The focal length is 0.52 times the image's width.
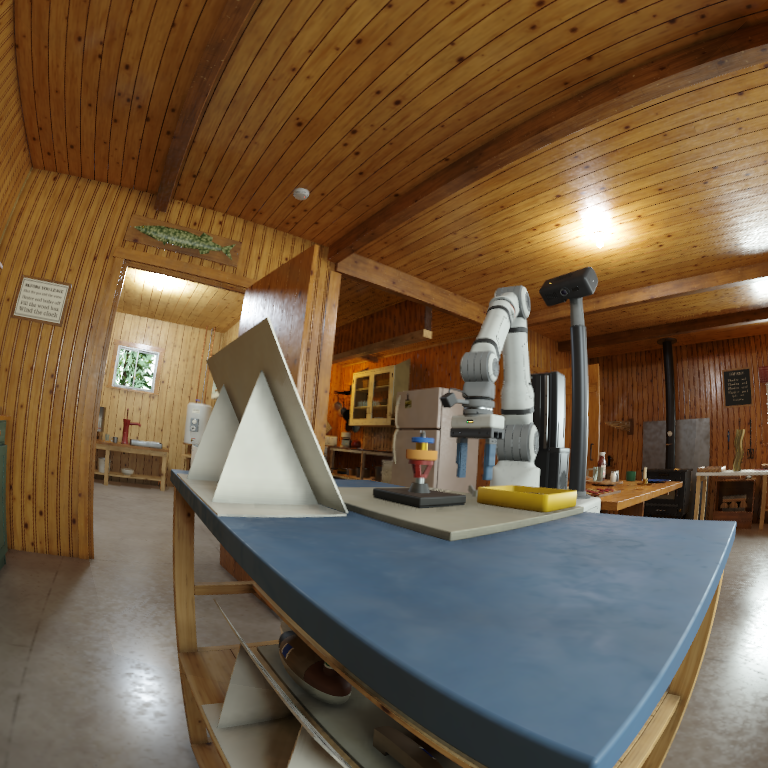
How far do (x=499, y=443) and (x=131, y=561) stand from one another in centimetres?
251.9

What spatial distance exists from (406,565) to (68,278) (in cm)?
286.4

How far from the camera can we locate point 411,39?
4.111 ft

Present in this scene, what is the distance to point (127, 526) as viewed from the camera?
2922mm

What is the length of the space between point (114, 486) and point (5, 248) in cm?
395.7

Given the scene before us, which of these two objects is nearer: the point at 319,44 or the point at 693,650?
the point at 693,650

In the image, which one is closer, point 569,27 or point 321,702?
point 321,702

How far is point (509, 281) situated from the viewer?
145.06 inches

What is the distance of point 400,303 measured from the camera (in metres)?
4.334

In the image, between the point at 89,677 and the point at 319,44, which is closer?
the point at 89,677

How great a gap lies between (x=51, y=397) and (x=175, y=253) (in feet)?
4.375

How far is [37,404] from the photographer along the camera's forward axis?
1.866 meters

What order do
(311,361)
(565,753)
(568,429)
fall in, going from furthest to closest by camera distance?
(568,429), (311,361), (565,753)

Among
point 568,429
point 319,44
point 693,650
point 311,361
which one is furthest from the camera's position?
point 568,429

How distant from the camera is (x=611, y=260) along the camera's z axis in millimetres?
2950

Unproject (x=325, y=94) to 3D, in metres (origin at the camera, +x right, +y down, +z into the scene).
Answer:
(-0.291, -1.442, 1.609)

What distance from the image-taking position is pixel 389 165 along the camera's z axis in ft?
7.142

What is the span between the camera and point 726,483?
3978mm

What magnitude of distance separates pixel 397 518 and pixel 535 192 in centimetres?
246.0

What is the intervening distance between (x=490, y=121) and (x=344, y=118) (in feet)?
2.521

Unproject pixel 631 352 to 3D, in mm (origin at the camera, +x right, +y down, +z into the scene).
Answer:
(3989, -508, 5565)

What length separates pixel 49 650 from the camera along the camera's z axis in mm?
902

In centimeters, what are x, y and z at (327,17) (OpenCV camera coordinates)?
(-23.3, -151.3, 114.2)
